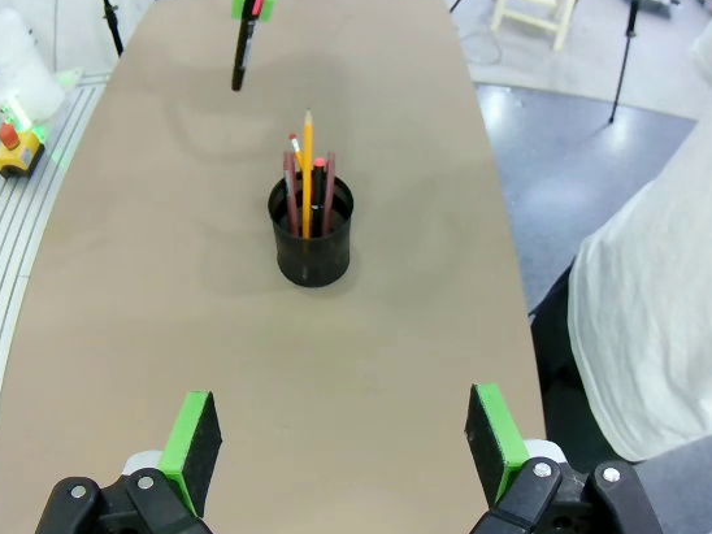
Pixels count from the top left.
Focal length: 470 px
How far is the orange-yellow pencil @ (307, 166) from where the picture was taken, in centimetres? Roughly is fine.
45
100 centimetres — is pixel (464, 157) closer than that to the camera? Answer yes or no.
Yes.
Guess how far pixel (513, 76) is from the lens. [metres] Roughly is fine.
2.23
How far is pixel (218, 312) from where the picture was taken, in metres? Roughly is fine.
0.49
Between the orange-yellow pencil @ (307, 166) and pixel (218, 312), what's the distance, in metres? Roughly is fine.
0.18
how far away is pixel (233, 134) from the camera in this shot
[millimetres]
619
